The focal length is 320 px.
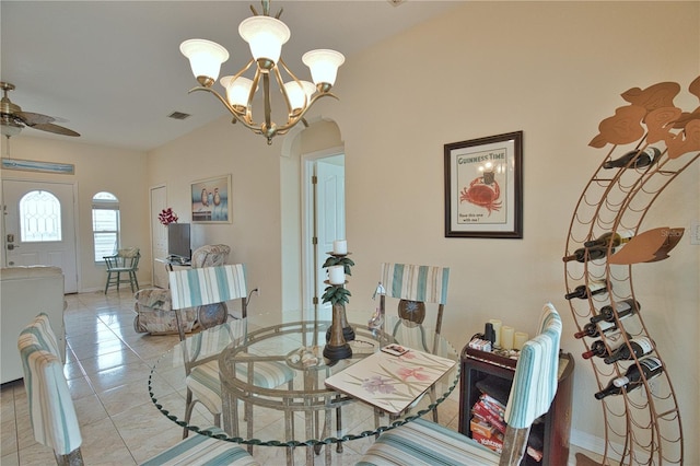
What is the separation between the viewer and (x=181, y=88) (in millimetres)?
3523

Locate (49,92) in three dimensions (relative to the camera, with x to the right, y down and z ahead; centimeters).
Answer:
(-335, -157, 360)

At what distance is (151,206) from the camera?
21.9 ft

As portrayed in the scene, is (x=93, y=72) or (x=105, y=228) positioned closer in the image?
(x=93, y=72)

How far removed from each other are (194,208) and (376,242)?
375cm

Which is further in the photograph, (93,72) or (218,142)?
(218,142)

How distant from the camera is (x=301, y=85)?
190cm

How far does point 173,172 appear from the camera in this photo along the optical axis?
19.1 ft

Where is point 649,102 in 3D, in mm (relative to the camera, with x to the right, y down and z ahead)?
(1215, -531, 1312)

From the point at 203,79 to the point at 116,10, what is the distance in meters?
1.33

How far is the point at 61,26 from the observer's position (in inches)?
94.4

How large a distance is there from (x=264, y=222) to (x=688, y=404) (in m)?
3.74

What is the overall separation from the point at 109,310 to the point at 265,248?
287 cm

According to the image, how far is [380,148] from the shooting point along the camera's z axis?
2.68 meters

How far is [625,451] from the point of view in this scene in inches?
58.7

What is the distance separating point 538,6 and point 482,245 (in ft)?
4.80

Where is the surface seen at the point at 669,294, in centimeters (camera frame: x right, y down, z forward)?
(155, 30, 157)

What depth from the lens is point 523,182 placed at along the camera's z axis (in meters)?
1.98

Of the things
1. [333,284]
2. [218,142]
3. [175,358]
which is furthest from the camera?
[218,142]

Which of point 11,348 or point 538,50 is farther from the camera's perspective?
point 11,348

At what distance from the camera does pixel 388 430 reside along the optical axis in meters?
1.16

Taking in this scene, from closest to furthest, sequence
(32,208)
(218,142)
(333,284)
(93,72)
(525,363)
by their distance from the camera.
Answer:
(525,363), (333,284), (93,72), (218,142), (32,208)

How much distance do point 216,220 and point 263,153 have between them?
1489 millimetres
